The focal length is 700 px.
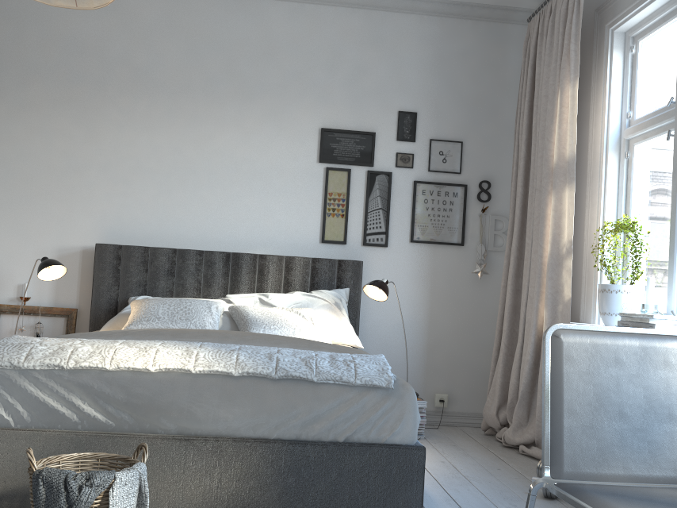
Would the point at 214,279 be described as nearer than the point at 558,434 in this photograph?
No

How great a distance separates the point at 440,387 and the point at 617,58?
2286 millimetres

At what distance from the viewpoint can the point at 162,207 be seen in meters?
4.56

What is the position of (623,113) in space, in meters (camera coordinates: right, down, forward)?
(1.54, -0.76, 3.82)

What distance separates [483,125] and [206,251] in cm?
204

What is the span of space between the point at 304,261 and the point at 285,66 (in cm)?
132

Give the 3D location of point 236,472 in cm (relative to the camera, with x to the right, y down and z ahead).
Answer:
(-35, 74, 238)

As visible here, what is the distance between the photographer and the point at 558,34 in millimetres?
4014

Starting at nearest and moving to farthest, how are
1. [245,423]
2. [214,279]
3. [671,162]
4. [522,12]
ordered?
[245,423] → [671,162] → [214,279] → [522,12]

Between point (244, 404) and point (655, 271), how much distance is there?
2.23 meters

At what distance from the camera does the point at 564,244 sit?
149 inches

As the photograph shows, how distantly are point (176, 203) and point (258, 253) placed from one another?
625 mm

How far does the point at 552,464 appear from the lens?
5.31ft

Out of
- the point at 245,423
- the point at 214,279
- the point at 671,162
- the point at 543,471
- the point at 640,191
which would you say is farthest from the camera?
the point at 214,279

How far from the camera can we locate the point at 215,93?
15.2 ft

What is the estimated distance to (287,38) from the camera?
4.70 m

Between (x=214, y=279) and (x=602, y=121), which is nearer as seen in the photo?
(x=602, y=121)

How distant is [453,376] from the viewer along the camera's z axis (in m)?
4.71

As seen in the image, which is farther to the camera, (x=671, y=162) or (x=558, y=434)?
(x=671, y=162)

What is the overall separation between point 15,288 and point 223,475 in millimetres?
2703

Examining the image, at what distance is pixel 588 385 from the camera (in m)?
1.67

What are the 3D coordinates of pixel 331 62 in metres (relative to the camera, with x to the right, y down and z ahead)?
(-0.05, -1.28, 4.72)

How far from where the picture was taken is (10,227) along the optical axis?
4.46 metres
